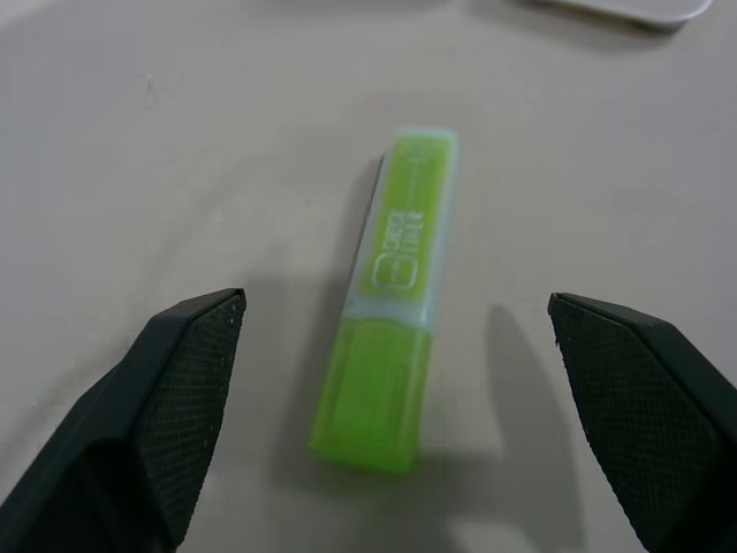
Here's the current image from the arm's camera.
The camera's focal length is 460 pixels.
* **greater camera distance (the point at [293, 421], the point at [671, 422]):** point at [293, 421]
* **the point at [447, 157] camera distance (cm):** 13.8
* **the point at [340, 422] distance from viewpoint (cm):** 9.8
